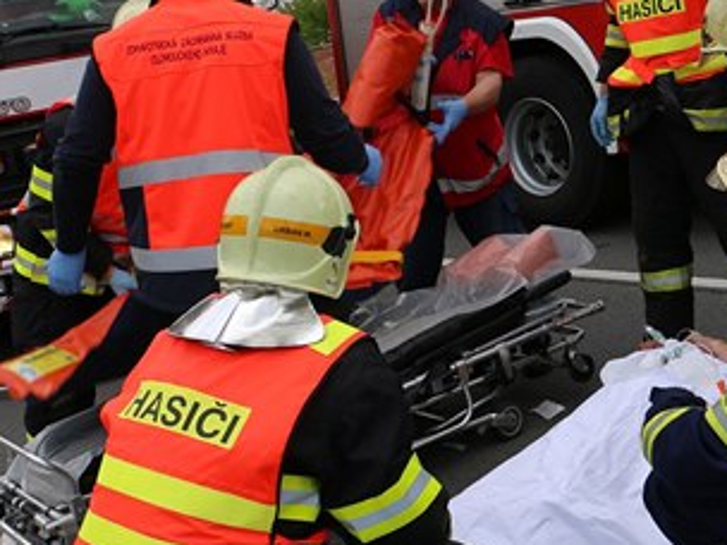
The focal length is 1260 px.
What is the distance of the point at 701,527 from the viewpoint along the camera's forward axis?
226 cm

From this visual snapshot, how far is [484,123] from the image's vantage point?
4694 millimetres

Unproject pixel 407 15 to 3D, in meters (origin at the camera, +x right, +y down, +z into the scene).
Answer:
(0.16, -0.96, 4.66)

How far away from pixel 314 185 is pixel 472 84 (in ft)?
8.21

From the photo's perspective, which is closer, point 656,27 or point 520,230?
point 656,27

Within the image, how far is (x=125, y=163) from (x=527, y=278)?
5.20 ft

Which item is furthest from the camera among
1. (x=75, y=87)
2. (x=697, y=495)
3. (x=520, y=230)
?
(x=75, y=87)

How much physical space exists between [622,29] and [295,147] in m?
1.37

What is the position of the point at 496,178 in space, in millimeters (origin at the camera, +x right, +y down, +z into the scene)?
(506, -360, 4786)

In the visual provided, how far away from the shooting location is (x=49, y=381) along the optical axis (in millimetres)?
3563

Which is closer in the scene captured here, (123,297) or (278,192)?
(278,192)

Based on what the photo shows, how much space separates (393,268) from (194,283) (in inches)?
42.1

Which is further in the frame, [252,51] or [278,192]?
[252,51]

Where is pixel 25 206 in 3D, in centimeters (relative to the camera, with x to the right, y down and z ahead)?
(-103, -20, 392)

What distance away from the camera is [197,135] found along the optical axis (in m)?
3.16

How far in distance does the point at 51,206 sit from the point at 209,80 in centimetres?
85

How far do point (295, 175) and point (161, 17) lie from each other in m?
1.14

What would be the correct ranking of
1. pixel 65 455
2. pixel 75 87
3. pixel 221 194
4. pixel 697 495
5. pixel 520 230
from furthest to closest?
pixel 75 87, pixel 520 230, pixel 65 455, pixel 221 194, pixel 697 495

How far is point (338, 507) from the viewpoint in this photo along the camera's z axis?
214 centimetres

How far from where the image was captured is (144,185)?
3.24 m

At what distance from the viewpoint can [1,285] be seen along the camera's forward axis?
5889mm

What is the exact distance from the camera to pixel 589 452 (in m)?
3.18

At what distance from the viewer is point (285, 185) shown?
2224 mm
